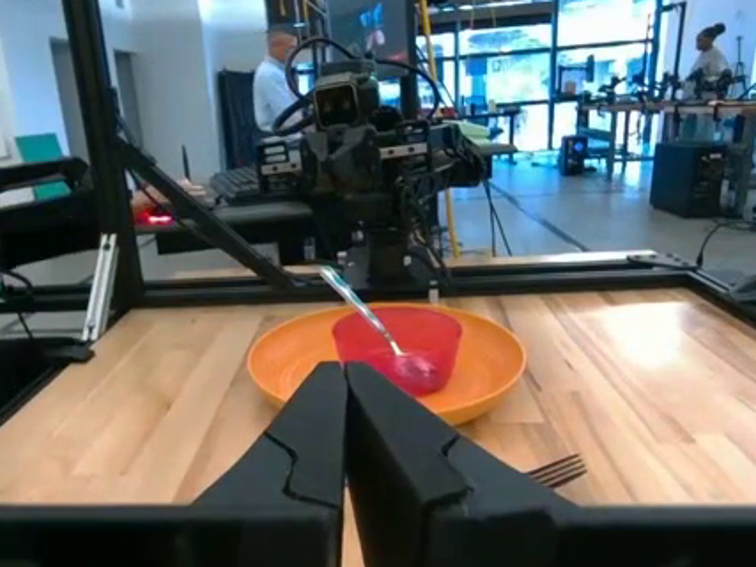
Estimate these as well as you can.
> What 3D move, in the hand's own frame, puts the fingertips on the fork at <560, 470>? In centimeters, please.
17.0cm to the right; 19.7cm down; 22.5cm forward.
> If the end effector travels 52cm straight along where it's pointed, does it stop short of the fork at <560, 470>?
No.
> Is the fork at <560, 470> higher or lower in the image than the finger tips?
Lower.
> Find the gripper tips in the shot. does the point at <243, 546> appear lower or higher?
Lower.
